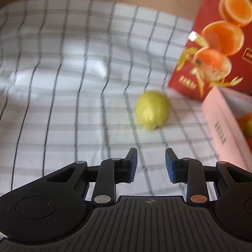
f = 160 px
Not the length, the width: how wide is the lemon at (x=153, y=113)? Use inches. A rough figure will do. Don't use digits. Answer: Two inches
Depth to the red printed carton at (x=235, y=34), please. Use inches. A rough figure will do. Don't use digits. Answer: Eleven inches
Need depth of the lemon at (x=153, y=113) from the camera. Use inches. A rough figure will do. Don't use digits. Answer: Ten inches
